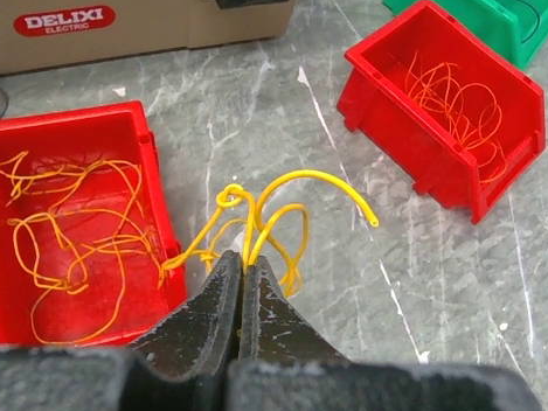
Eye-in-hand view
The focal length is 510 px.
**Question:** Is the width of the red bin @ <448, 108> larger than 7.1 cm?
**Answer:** yep

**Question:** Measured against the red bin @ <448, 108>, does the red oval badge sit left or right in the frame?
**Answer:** left

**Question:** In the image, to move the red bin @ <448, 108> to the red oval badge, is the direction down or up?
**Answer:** up

